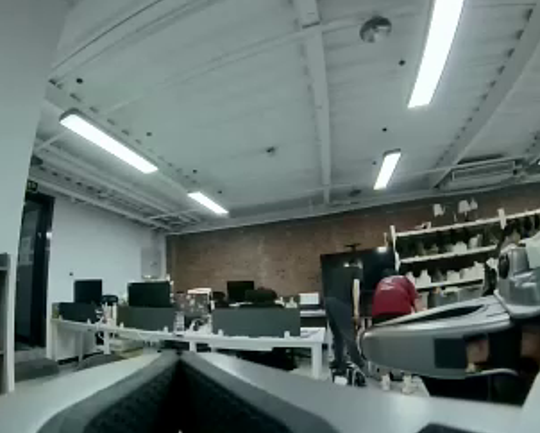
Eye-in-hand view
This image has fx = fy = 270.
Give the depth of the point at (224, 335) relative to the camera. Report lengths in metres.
Around 2.30 metres.
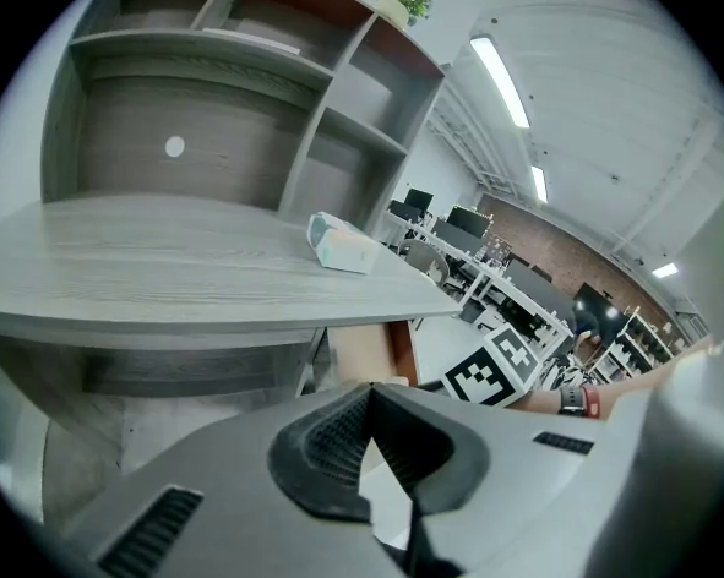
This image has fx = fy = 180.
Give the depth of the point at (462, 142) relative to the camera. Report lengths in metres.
Around 2.84 metres.
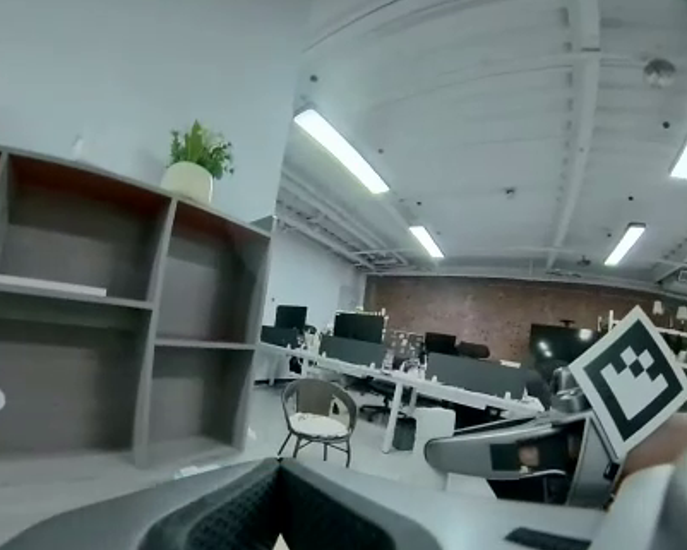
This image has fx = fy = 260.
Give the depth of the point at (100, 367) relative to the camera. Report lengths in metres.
Around 0.35 metres.
